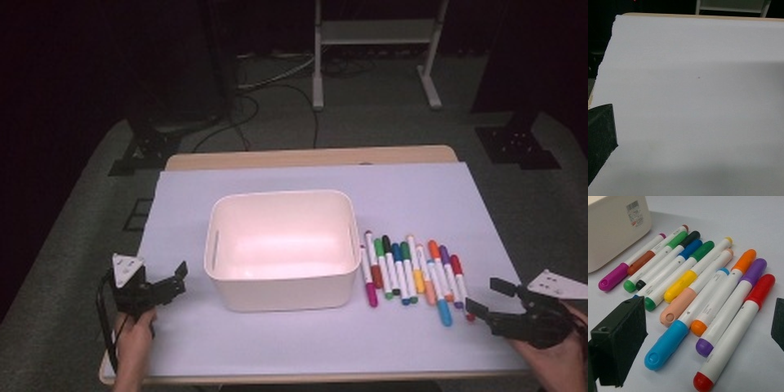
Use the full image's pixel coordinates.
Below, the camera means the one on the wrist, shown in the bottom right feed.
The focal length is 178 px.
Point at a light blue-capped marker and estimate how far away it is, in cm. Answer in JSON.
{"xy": [666, 344], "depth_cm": 15.5}
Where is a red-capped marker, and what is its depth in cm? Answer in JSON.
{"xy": [735, 331], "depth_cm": 15.8}
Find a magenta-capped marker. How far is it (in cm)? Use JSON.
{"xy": [614, 278], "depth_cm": 23.7}
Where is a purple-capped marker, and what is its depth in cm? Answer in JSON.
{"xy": [727, 307], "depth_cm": 17.7}
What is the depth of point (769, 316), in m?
0.175
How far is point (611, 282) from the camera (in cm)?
23.4
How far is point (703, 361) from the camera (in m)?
0.155
